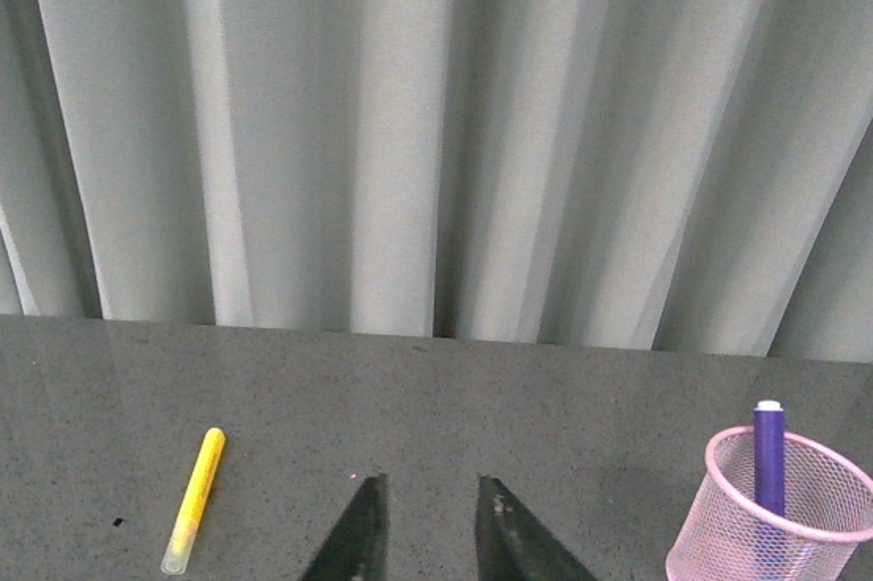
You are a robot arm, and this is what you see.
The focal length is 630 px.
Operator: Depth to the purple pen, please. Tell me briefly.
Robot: The purple pen lies at roughly 0.368 metres from the camera.
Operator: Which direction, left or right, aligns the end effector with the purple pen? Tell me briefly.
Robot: With the gripper as reference, the purple pen sits to the right.
